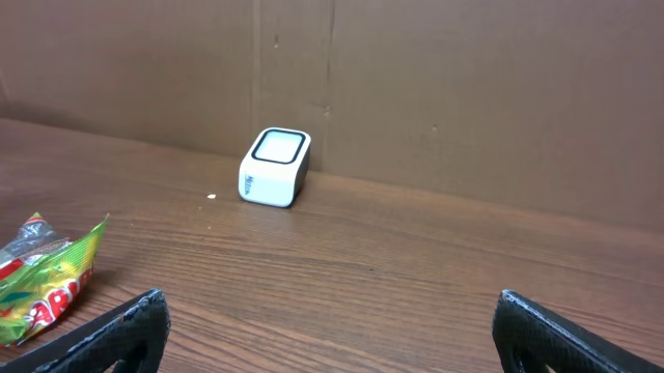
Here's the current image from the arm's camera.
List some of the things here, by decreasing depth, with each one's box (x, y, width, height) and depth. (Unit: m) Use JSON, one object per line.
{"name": "white plastic box", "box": [239, 127, 72, 80], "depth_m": 0.509}
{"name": "green snack bag", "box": [0, 213, 107, 132], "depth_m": 0.286}

